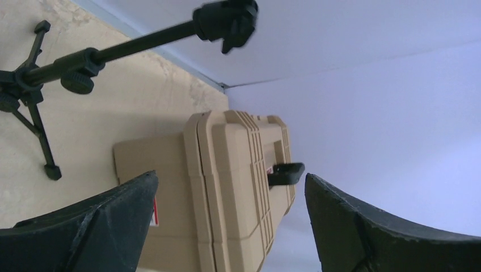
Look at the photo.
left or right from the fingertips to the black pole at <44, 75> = left
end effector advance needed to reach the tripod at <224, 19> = 7 cm
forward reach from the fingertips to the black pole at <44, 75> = 10 cm
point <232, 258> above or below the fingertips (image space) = below
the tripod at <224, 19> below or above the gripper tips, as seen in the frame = above
